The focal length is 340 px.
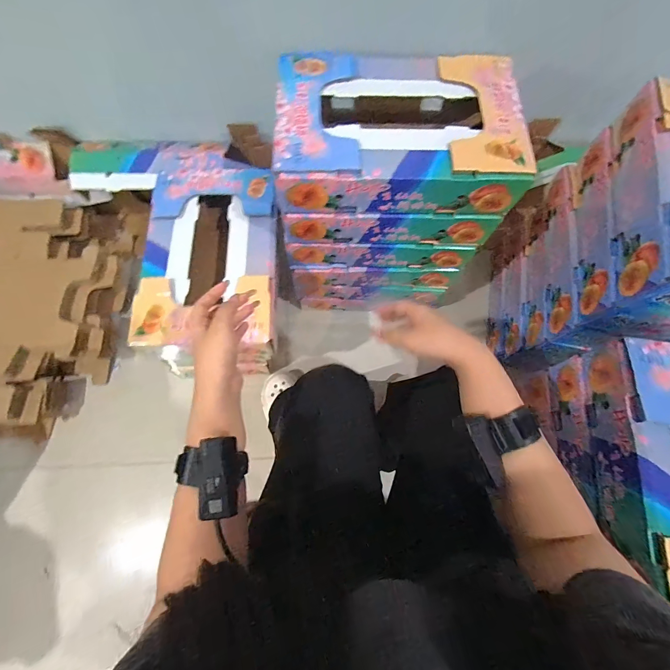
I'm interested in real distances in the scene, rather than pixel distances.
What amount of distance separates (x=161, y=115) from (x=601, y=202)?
122.6cm

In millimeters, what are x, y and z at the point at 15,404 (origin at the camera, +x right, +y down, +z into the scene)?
(-764, 167, 817)

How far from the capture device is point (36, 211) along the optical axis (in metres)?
0.970

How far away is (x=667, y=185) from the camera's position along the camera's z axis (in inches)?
20.09

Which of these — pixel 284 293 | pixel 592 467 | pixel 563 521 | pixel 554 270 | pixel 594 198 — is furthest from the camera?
pixel 284 293

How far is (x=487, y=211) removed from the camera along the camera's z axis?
1.958 ft

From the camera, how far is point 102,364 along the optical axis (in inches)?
37.00

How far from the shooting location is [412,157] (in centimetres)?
52.0

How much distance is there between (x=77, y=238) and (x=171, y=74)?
1.858 feet

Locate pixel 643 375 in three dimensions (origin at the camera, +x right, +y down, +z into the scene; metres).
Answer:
(0.456, 0.060, 0.504)

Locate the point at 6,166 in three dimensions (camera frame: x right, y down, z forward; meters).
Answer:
(-0.885, -0.454, 0.919)

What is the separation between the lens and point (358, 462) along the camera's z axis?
0.456 meters

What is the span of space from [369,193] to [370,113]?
23.2 cm

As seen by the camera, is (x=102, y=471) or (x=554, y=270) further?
(x=102, y=471)

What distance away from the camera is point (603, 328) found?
60.2 centimetres

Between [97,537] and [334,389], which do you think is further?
[97,537]

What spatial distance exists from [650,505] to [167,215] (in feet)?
3.051

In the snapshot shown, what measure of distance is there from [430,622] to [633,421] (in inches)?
15.98

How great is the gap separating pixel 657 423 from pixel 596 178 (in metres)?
0.467

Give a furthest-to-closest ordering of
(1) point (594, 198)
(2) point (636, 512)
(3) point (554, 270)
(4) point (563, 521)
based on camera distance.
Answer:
(3) point (554, 270)
(1) point (594, 198)
(2) point (636, 512)
(4) point (563, 521)

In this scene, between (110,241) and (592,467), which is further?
(110,241)

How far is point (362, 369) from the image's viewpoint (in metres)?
0.996

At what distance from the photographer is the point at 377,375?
3.291 ft
